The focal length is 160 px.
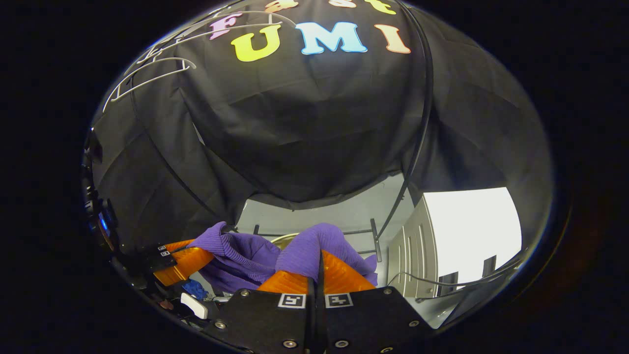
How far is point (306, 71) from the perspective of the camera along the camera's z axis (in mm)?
565

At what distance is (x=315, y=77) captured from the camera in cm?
58.7

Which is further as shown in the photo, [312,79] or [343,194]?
[343,194]

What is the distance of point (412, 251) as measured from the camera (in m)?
0.452

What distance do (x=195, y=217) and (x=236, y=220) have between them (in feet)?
1.629

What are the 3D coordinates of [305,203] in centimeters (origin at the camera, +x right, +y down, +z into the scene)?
(-9.6, 23.1, 140.2)

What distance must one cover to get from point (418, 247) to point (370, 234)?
737 mm

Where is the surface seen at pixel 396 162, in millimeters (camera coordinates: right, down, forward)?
(642, -169, 1129)

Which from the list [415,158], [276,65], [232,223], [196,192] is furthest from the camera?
[232,223]

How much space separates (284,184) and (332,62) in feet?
3.247

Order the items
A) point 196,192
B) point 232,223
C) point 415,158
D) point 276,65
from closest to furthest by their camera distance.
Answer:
point 415,158, point 276,65, point 196,192, point 232,223

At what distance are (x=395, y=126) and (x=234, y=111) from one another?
968 millimetres

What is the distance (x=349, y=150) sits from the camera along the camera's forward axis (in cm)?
94.1

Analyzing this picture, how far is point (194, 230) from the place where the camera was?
35.15 inches

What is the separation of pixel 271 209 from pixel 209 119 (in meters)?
1.078

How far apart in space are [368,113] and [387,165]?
0.516m

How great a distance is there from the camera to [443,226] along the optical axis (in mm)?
320

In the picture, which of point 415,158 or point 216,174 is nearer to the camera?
point 415,158

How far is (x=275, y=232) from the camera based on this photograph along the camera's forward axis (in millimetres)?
1311

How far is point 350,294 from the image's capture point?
0.211ft

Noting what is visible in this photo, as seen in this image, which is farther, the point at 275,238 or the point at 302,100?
the point at 275,238

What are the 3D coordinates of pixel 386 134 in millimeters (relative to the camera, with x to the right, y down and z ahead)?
(447, -331, 885)

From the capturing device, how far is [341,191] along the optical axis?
1.280 meters
